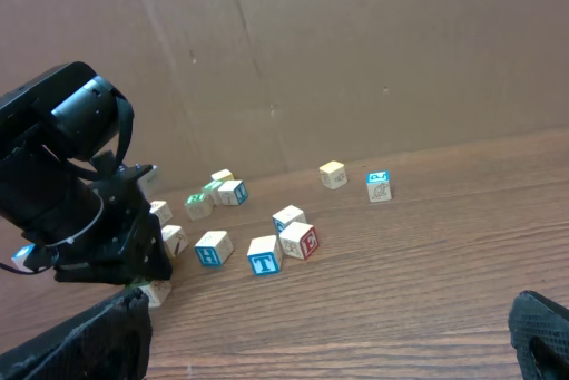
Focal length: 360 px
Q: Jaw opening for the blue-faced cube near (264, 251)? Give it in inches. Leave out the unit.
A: 1.4
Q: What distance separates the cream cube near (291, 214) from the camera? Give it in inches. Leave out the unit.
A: 17.8
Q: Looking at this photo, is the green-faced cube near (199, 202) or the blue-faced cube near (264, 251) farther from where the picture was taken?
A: green-faced cube
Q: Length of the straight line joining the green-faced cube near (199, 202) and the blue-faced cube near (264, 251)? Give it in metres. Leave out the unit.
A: 0.210
